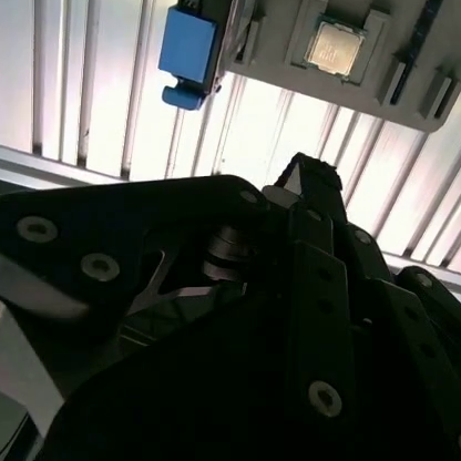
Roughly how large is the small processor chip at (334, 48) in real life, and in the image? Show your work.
Real span ≈ 3.4 cm
Opposite edges: (325, 71), (344, 25)
Apparent span = √((344 - 325)² + (71 - 25)²) = 50 px
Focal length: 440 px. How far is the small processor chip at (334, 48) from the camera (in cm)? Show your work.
Distance from the camera = focal length × real span / apparent span = 440 × 3.4 / 50 = 29.9 cm
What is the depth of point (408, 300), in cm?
10.0
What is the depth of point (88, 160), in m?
0.397
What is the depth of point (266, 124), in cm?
37.3
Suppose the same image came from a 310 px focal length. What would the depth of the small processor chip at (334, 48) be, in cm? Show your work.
Distance from the camera = focal length × real span / apparent span = 310 × 3.4 / 50 = 21.1 cm
